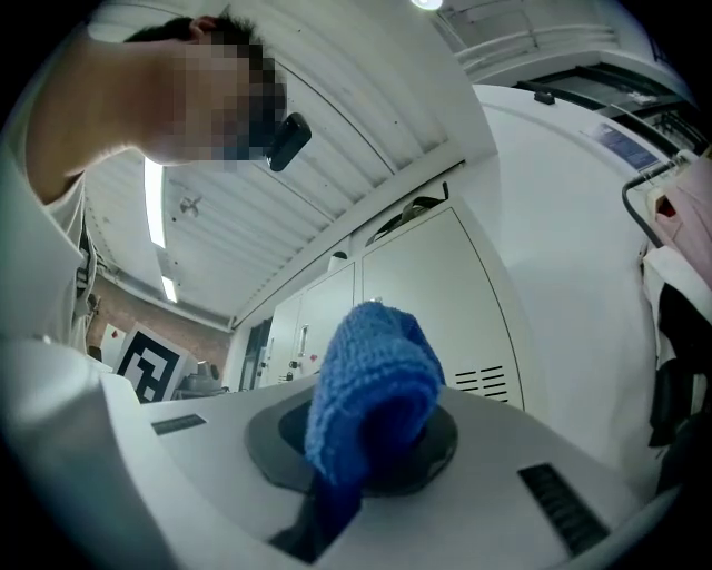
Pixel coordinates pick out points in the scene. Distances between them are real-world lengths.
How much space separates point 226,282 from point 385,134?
315.5cm

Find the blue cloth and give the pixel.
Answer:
[373,390]

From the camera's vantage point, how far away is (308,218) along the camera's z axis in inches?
63.75

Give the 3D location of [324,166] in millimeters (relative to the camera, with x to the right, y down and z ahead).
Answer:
(-272, -957, 1191)

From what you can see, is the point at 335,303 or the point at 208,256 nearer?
the point at 335,303

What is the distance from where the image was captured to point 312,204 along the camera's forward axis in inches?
58.29

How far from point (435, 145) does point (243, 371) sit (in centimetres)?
488.5

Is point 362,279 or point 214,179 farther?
point 214,179

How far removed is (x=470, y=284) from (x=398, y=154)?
4.407 feet

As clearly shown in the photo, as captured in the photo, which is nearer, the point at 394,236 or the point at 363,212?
the point at 394,236

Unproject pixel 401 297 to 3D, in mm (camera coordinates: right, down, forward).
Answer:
(88, 28, 335)

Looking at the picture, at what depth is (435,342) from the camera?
9.86 inches

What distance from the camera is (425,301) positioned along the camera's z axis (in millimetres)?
295

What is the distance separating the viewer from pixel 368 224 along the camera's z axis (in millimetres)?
1437

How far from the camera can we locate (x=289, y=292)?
222.1 cm

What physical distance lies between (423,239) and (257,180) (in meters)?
1.60

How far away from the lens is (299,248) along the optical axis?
198.5 centimetres

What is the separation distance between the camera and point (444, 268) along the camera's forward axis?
0.29 m
